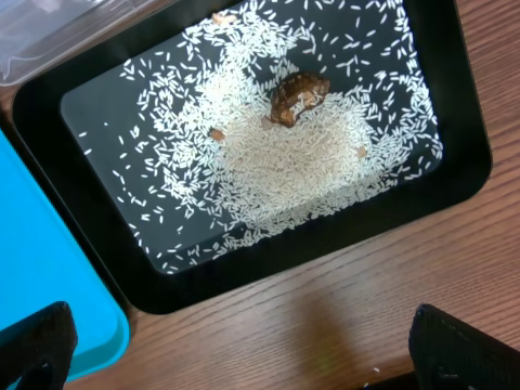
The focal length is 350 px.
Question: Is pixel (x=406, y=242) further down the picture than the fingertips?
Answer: No

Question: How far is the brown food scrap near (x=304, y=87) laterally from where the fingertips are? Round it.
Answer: Right: 4 centimeters

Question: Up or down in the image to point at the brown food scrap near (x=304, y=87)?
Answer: Up

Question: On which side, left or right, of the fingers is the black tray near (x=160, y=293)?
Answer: Left

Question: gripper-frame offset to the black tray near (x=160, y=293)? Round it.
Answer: Left: 7 centimeters; down: 12 centimeters; forward: 16 centimeters

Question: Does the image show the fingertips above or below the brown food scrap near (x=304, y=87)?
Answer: Below

